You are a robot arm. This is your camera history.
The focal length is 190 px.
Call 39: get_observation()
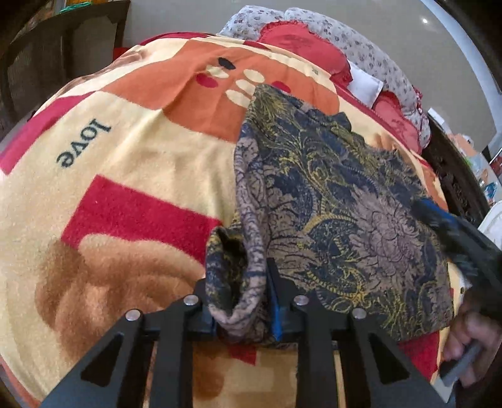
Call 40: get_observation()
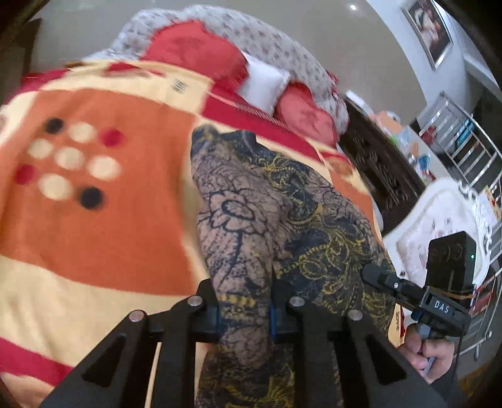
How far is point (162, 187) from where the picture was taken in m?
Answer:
Approximately 0.20 m
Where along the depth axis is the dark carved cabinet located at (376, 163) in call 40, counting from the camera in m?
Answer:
Approximately 1.01 m
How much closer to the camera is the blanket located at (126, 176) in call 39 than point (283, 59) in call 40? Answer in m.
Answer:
0.58 m
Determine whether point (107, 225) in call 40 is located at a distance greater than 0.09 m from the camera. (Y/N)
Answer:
Y
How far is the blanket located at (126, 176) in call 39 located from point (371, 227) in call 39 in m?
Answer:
Approximately 0.23 m
